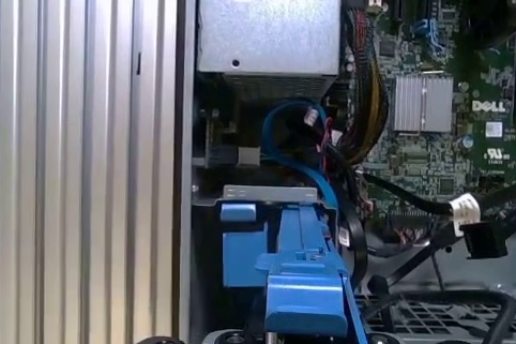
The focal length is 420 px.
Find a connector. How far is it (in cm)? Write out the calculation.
Position in the image: (485, 241)
Edge pixels: (467, 244), (505, 236)
Size in the image = sqrt((505 - 467)**2 + (244 - 236)**2) = 39 px
Real size ~ 1.5 cm
Distance from the camera = focal length * real size / size in the image = 420 * 1.5 / 39 = 16.2 cm
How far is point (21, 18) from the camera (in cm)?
34.9
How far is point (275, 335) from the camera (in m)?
0.110
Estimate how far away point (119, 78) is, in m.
0.351
